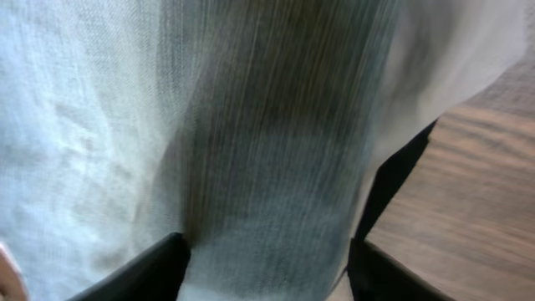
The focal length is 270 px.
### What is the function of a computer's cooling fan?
It moves air to carry heat away from the computer's components.

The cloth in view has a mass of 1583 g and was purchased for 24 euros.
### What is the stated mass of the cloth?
1583 g

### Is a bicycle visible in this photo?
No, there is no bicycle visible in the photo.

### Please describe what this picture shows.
The picture shows a close view of faded blue-grey, denim-like fabric on a surface with a wood-grain pattern, with the dark tips of a gripper at the lower edge.

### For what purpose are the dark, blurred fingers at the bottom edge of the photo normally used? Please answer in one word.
Gripping

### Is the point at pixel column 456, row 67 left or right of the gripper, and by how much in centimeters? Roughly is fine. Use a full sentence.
Compared with the fingertips, the point at pixel column 456, row 67 sits off to the side by 6 cm to the right.

